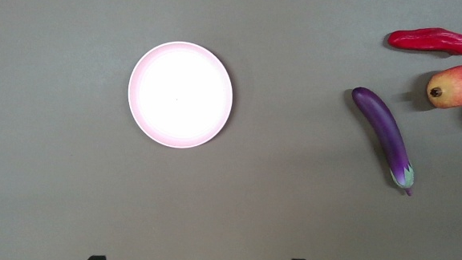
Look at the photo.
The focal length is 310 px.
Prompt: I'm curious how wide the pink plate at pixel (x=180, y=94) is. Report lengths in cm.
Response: I'd put it at 19.7 cm.

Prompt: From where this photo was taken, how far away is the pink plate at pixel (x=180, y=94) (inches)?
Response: Somewhere near 23.6 in.

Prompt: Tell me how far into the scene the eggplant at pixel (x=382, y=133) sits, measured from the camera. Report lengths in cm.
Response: 58.6 cm.

